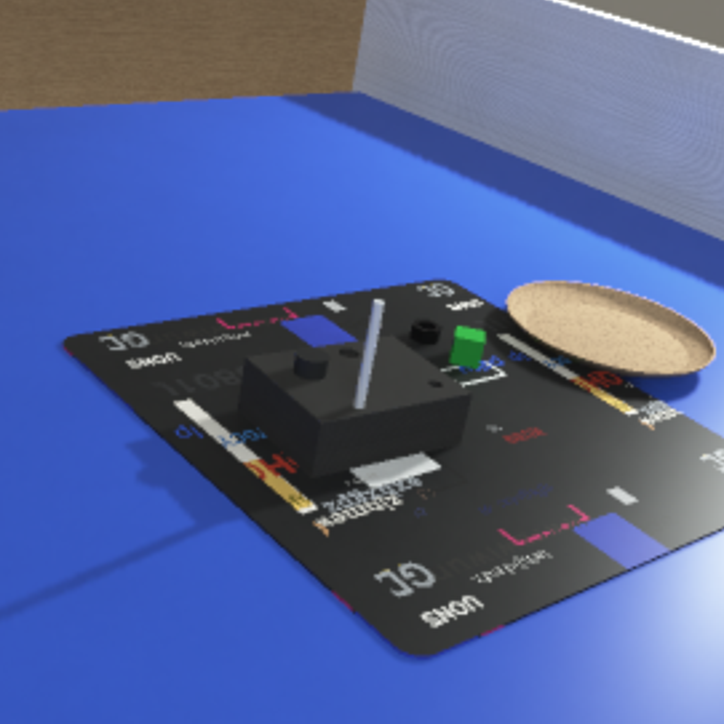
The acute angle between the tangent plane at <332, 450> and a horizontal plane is 90°.
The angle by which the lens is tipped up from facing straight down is 65°.
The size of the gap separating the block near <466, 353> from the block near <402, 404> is 2.6 inches.
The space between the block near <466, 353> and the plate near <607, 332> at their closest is 1.6 inches.
